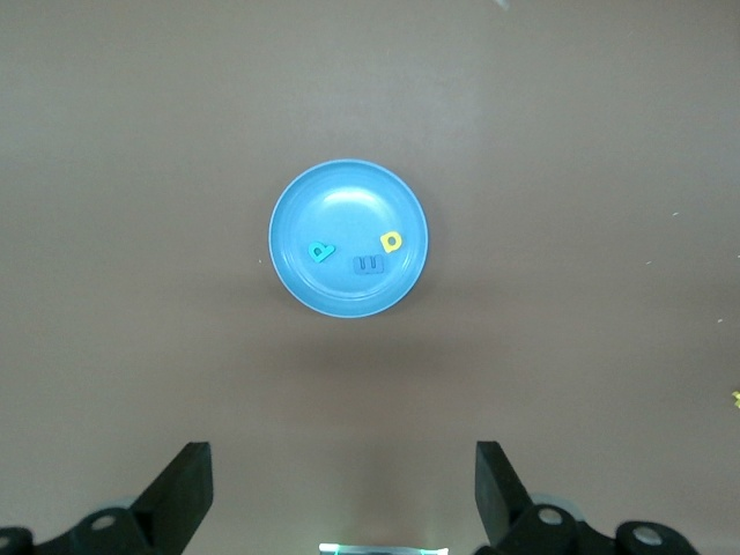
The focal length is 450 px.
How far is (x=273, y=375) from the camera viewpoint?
2.032ft

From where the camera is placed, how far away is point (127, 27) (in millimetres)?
527

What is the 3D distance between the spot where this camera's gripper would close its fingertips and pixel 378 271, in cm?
42.1

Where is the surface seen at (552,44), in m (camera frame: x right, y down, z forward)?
(0.212, -0.283, 0.528)

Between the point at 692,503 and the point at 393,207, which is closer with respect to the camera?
the point at 393,207

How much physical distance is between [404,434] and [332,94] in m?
0.464

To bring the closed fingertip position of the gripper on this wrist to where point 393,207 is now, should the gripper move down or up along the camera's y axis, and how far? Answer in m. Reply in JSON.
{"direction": "up", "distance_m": 0.156}

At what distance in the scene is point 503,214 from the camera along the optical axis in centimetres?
57.1

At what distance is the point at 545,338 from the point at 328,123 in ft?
1.308

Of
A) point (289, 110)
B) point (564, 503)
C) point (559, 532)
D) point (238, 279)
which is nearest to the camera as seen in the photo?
point (559, 532)

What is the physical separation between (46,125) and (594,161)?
684 mm

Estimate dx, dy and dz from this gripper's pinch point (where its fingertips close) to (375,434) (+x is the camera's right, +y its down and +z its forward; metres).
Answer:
(0.013, 0.154, 0.473)

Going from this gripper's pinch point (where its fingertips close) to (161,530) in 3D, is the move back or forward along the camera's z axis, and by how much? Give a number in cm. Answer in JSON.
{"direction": "back", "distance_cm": 4.9}

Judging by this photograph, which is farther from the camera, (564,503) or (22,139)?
(564,503)

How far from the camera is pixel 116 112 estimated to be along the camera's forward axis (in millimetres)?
548

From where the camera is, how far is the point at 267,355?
614 mm

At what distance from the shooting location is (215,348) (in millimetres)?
612

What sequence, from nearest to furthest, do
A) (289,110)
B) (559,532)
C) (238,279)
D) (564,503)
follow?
(559,532), (289,110), (238,279), (564,503)

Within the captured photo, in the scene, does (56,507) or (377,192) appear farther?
(56,507)

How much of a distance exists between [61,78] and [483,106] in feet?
1.688

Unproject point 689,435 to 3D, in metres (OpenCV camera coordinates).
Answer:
(0.452, 0.218, 0.635)

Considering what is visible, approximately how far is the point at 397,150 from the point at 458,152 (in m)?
0.076

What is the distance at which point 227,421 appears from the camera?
63.5 centimetres

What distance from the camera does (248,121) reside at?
54.9 centimetres

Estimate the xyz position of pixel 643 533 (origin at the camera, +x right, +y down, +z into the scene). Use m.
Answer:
(0.058, 0.054, 0.096)

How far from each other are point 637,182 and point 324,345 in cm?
45.5

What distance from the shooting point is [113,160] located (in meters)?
0.560
